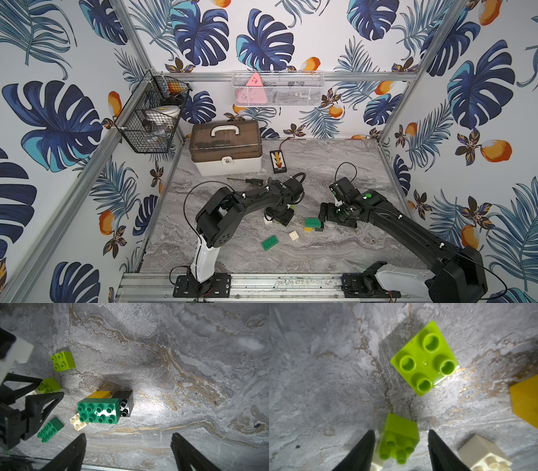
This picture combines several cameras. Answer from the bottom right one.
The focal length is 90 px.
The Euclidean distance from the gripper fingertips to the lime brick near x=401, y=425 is 1.9 cm.
